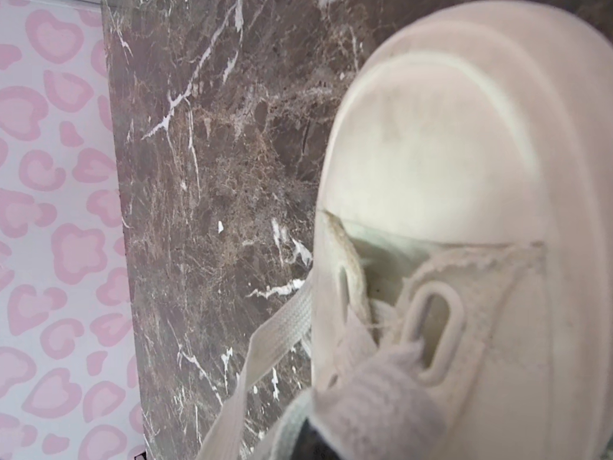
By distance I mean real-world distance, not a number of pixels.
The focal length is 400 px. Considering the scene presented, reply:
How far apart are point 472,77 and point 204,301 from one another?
1.058 ft

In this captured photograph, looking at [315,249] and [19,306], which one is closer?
[315,249]

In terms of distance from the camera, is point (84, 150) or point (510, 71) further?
point (84, 150)

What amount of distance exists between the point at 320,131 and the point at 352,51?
1.55 inches

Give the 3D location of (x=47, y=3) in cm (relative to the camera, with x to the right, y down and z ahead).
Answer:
(-38.6, -32.0, 60.9)

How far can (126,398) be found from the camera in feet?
2.391

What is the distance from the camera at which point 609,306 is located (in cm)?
7.4

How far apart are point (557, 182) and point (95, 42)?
2.447 ft

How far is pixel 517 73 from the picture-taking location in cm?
7.4

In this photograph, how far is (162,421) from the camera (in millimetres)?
544

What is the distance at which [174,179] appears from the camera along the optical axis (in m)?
0.394

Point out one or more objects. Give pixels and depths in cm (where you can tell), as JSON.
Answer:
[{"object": "toe cap", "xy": [454, 151], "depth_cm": 8.0}, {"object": "lace strand", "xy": [374, 410]}]

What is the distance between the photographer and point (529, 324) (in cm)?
7.6

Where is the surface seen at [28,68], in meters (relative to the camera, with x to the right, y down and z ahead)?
(-0.409, -0.225, 0.606)

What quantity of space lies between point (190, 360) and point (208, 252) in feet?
0.443

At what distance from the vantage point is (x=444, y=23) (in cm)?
8.6

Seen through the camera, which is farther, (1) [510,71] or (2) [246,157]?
(2) [246,157]

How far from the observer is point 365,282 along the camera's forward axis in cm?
11.2
